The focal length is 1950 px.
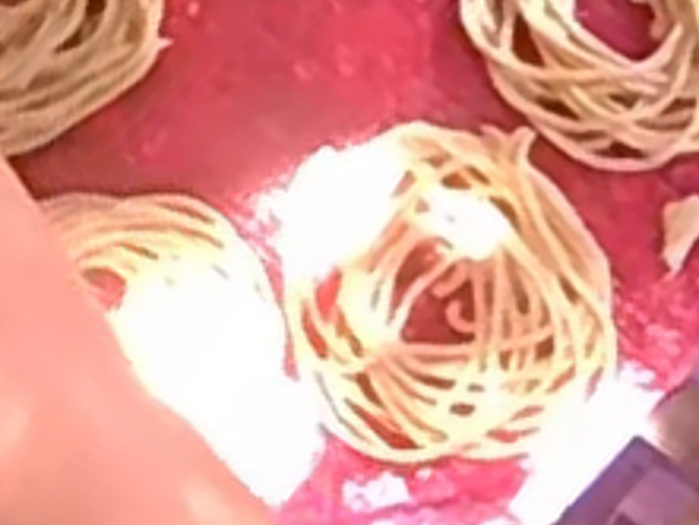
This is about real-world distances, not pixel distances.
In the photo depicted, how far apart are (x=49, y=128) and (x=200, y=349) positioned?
0.200 ft

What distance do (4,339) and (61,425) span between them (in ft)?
0.05

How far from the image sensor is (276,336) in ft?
1.40

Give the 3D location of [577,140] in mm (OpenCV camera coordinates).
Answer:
(50, -27, 432)

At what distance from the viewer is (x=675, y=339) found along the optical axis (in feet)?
1.38

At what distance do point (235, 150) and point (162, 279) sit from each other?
0.111 ft

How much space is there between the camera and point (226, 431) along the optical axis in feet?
1.39

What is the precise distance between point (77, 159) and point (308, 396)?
0.08 meters

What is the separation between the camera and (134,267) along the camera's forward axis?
17.18 inches

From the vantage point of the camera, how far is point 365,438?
1.369ft

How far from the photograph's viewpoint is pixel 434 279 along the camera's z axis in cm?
42.5

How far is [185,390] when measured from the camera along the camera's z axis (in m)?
0.43

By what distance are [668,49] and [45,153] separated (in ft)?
0.46

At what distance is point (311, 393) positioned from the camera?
0.42 m

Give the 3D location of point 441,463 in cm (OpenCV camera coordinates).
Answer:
(1.9, 4.3, 41.6)

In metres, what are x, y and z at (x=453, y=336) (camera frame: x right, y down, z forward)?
(0.022, 0.016, 0.422)

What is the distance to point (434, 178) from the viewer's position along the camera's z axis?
1.414 feet

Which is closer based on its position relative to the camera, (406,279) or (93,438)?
(93,438)

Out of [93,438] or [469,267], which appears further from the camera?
[469,267]

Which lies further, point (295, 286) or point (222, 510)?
point (295, 286)
